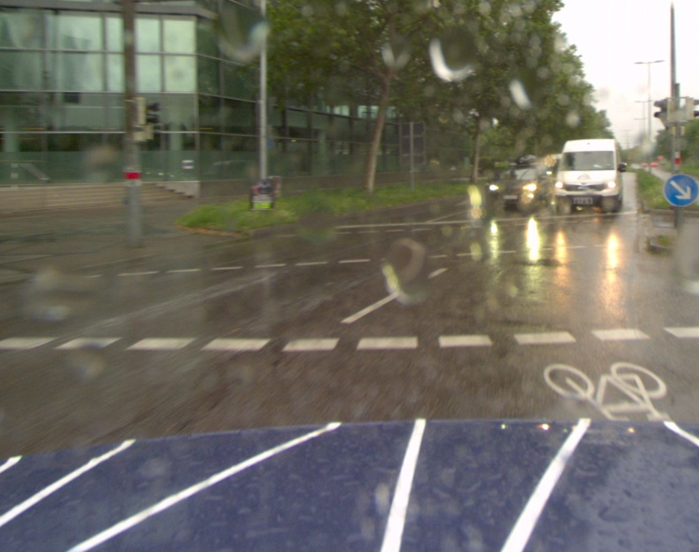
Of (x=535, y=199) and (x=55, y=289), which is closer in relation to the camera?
(x=55, y=289)

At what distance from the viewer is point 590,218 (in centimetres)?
1425

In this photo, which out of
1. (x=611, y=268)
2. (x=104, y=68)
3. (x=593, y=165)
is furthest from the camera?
(x=104, y=68)

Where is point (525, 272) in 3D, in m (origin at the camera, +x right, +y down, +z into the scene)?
(2.89, -0.04, 7.67)

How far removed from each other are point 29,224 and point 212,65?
66.3 ft

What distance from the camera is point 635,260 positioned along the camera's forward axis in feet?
26.2

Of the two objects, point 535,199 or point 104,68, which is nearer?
point 535,199

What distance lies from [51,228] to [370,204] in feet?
34.2

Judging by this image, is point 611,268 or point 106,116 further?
point 106,116

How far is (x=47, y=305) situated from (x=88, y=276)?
6.32 ft

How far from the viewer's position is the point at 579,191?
14485 mm

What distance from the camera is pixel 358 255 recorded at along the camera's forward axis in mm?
9906

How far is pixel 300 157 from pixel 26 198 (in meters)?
35.5

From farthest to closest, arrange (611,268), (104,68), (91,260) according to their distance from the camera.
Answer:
(104,68) → (91,260) → (611,268)

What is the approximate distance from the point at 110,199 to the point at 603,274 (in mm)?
20866

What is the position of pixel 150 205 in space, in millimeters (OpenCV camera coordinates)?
(-8375, -3210, 22506)

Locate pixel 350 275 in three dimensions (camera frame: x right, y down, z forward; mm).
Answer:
(90, -37, 8242)

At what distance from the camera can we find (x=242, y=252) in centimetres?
1321

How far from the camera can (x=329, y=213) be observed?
15762mm

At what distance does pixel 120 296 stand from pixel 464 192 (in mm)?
22120

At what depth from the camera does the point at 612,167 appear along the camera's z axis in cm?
1557

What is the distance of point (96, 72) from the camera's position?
24.0 metres

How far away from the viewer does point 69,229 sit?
592 inches
